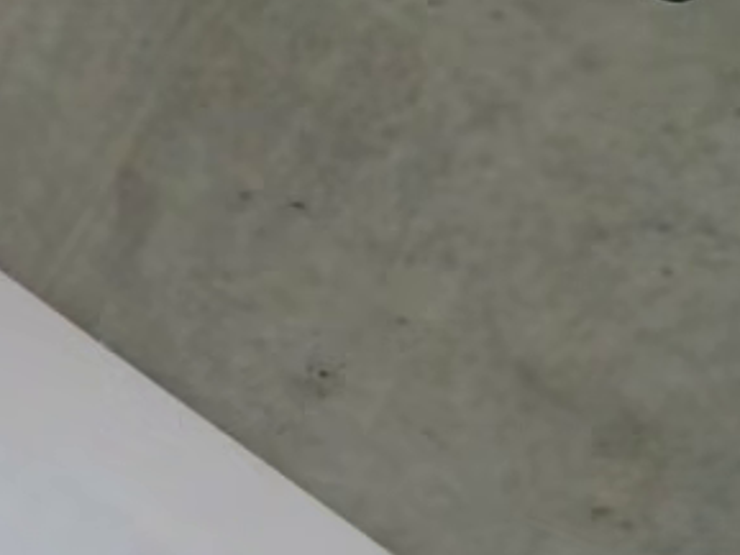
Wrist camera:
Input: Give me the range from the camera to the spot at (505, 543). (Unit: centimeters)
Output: 70.3 centimeters
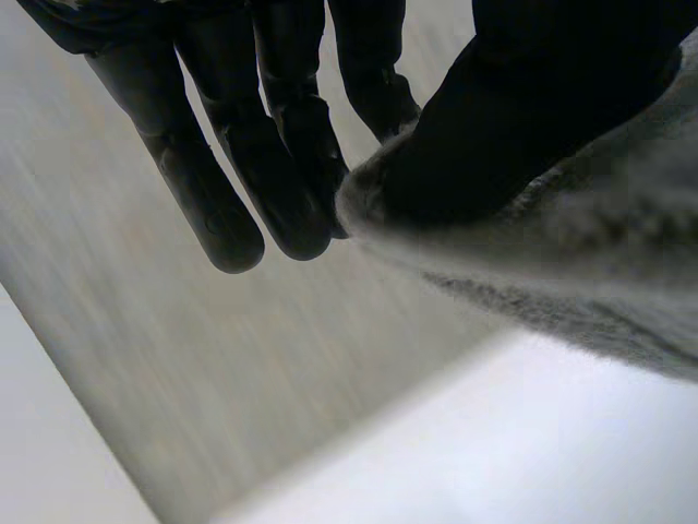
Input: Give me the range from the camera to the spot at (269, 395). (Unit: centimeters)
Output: 65.7 centimeters
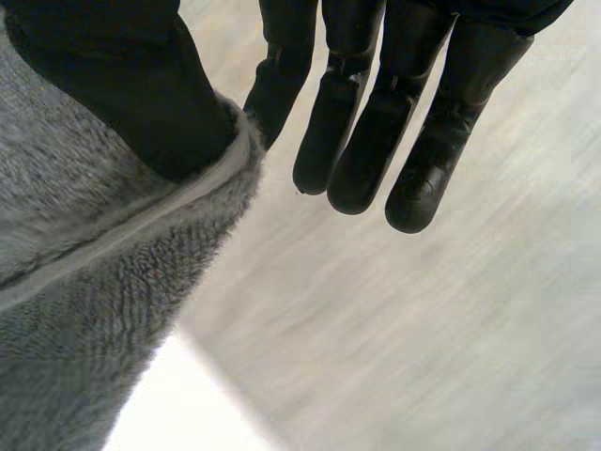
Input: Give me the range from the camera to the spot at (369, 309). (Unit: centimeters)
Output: 59.5 centimeters
